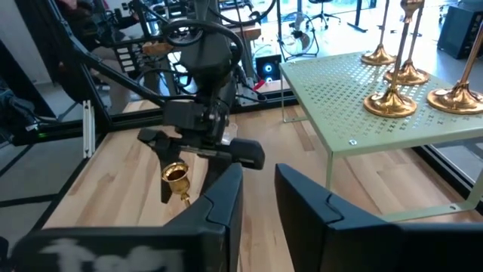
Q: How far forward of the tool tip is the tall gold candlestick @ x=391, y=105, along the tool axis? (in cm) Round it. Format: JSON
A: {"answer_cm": 23}
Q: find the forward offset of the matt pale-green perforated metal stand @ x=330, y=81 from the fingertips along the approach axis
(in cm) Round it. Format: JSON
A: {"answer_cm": 35}
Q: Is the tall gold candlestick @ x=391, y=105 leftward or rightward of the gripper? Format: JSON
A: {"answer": "right"}
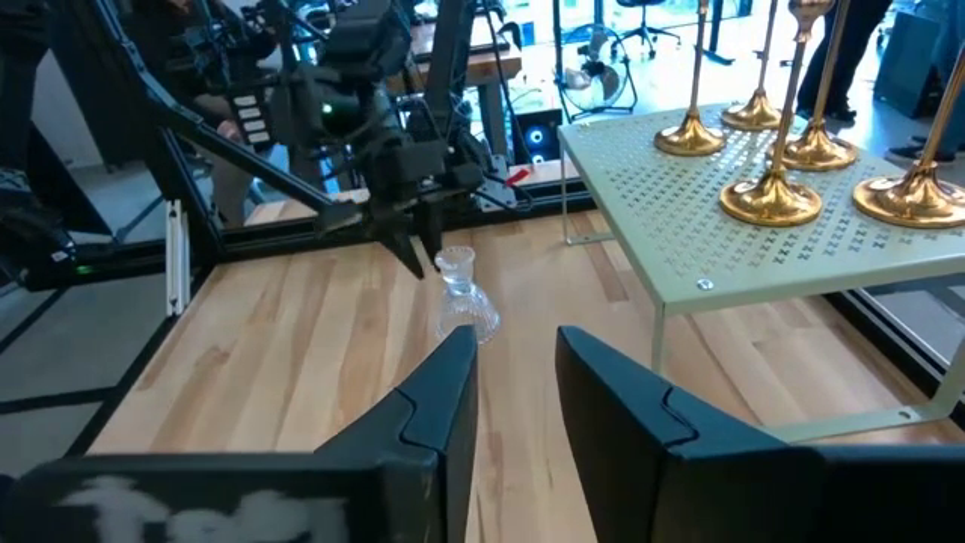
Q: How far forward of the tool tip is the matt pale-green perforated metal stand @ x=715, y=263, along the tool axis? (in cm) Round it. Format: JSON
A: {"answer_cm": 20}
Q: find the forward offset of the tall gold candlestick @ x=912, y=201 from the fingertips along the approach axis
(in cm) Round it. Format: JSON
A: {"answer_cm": 22}
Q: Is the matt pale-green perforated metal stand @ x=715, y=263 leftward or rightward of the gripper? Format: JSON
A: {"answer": "right"}
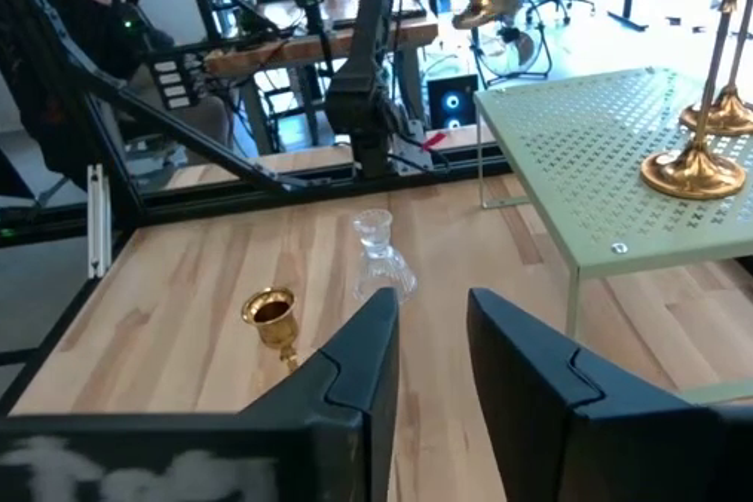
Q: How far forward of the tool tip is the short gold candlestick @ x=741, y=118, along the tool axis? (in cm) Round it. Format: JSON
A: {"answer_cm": 31}
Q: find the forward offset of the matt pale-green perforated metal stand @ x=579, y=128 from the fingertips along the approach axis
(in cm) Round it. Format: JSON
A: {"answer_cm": 35}
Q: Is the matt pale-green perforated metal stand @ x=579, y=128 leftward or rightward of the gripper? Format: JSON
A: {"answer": "right"}
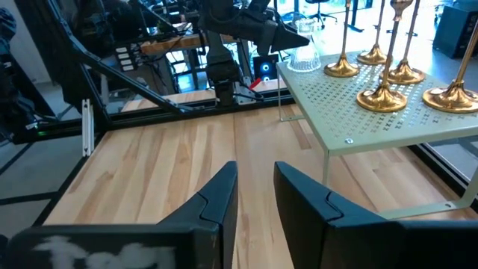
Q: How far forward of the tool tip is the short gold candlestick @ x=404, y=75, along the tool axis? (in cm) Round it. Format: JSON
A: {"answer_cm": 31}
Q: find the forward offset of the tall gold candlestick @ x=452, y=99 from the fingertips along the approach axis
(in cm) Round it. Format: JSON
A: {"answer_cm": 22}
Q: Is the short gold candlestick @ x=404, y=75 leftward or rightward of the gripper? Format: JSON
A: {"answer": "right"}
